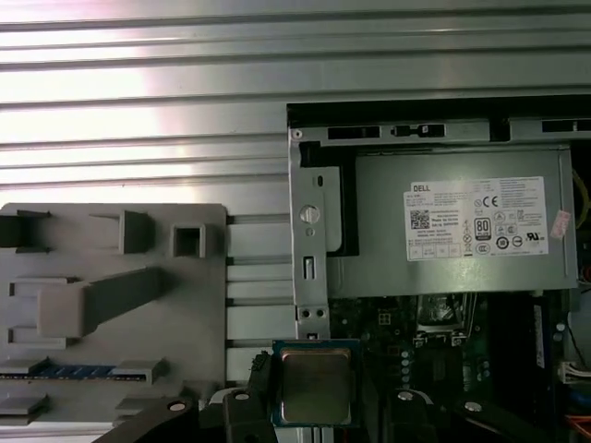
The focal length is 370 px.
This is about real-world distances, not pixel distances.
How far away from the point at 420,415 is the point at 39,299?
8.33 inches

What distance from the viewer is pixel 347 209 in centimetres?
18.5

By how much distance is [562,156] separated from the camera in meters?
0.198

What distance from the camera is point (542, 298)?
31.2 cm

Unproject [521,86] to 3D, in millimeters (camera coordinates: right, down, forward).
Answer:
(224, -139, 359)

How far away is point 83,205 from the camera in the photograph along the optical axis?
0.349 m

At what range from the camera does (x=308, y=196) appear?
18.3cm

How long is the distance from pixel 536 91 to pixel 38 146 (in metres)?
0.496

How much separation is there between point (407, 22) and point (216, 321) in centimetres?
34.8

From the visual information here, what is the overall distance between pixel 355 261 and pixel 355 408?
73 millimetres

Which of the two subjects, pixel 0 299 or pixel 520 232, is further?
pixel 0 299

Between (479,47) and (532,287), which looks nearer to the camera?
(532,287)

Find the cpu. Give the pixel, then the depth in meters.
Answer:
(316, 382), 0.151 meters

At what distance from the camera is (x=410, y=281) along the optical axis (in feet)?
0.644

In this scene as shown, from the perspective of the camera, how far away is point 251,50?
1.178ft

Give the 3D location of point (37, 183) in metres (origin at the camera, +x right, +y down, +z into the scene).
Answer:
(-0.255, -0.042, 0.356)

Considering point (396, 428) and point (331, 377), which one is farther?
point (331, 377)

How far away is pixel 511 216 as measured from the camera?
7.77 inches
